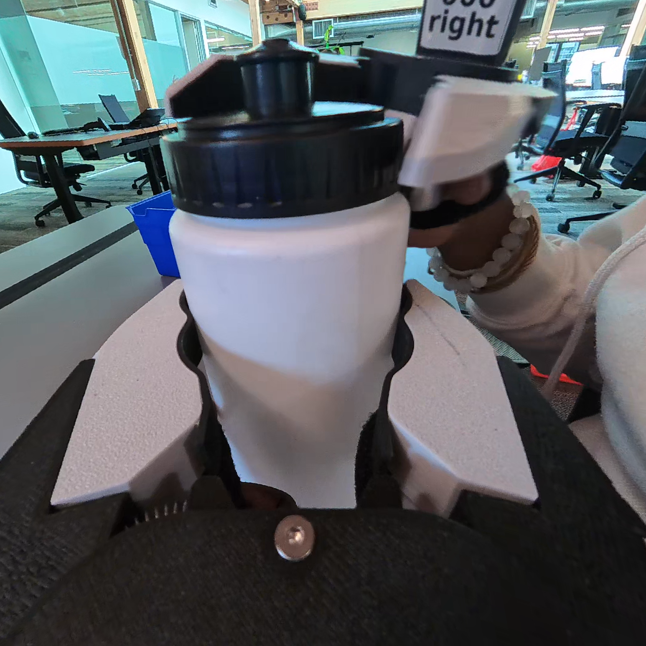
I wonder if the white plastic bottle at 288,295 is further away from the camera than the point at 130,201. No
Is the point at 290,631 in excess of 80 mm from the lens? No
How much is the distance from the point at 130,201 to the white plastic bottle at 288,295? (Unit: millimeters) About 4222 mm
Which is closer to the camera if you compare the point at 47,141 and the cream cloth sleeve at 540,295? The cream cloth sleeve at 540,295
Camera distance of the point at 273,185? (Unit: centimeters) About 6.8 cm
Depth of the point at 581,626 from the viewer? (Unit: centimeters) About 4.9 cm
